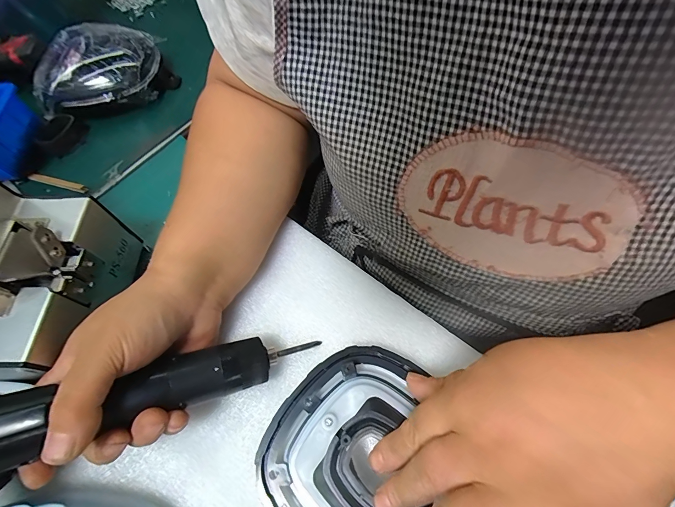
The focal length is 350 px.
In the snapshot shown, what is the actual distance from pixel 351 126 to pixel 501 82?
9.0 cm

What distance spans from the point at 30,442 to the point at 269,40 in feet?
0.968

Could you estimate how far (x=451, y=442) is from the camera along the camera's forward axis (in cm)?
16.1

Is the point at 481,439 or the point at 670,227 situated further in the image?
the point at 670,227

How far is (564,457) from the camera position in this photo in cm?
13.4

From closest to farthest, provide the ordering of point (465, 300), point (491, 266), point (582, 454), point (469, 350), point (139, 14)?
point (582, 454) < point (491, 266) < point (469, 350) < point (465, 300) < point (139, 14)

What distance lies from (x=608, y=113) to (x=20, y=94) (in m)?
0.532

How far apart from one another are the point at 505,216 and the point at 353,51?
13.5cm

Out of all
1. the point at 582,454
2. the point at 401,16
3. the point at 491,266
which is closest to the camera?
the point at 582,454

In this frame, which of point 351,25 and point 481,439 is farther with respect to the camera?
point 351,25

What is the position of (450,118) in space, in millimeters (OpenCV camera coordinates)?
(63, -76, 195)

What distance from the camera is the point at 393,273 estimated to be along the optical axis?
1.055 feet

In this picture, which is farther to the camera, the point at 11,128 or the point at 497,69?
the point at 11,128

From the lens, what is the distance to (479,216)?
21.2 centimetres

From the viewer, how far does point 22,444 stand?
18.2 centimetres

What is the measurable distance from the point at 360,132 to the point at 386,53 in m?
0.047

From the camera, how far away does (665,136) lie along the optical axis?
0.147m

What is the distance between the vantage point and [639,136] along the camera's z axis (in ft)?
0.492

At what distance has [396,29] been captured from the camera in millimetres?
193

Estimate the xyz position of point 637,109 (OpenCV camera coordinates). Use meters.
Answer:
(0.124, -0.060, 0.144)

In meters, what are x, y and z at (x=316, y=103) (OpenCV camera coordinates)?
(-0.014, -0.099, 0.229)

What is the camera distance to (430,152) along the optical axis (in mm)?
207

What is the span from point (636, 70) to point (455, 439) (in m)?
0.171
